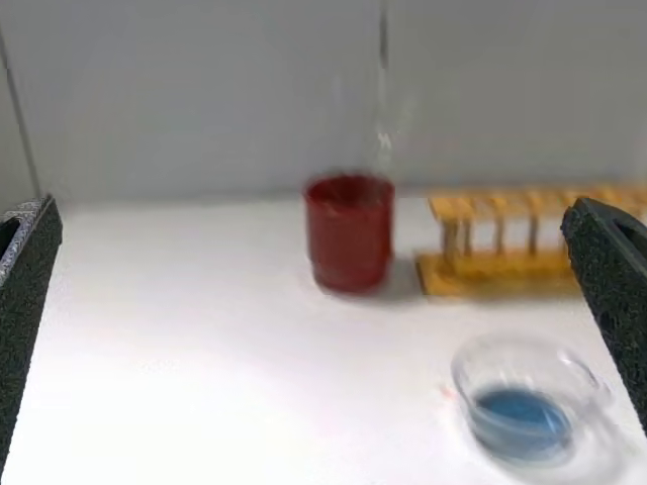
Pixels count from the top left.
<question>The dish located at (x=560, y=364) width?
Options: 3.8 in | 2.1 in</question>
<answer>3.8 in</answer>
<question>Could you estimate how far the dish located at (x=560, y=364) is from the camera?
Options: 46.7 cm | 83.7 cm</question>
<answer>46.7 cm</answer>
